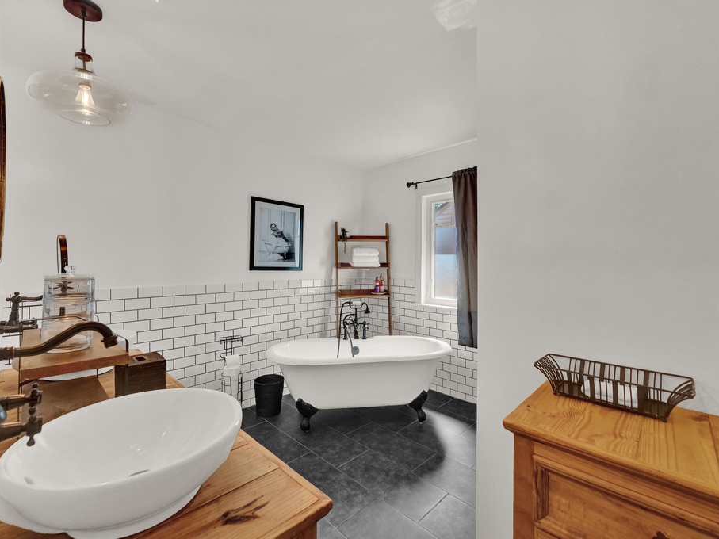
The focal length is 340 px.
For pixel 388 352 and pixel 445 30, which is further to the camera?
pixel 388 352

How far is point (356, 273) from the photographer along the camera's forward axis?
4262mm

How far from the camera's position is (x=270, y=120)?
2.86 metres

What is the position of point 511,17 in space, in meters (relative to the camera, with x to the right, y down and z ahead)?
(0.63, -1.05, 1.41)

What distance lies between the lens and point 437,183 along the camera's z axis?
3.68 metres

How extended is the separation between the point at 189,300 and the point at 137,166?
1126 mm

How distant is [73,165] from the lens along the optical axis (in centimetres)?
229

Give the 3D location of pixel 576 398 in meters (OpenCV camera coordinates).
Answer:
(0.72, 0.43, 1.13)

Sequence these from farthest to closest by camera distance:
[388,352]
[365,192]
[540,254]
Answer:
[365,192] > [388,352] > [540,254]

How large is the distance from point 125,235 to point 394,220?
2701 millimetres

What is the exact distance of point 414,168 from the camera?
3.85 metres

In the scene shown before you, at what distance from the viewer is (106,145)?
242cm

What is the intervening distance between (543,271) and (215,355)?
2.77 m

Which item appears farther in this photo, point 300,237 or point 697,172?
point 300,237

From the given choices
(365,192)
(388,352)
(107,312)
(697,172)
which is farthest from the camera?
(365,192)

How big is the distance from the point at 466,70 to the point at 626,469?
7.10 ft

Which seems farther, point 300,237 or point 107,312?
point 300,237

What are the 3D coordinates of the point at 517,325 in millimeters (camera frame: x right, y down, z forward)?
(654, 232, 1408)

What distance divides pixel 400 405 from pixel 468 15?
294 centimetres

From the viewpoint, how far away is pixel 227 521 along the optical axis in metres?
0.68

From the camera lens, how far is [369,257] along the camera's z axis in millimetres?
3970

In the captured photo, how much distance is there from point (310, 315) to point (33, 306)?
2.34 m

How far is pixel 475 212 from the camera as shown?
10.6 ft
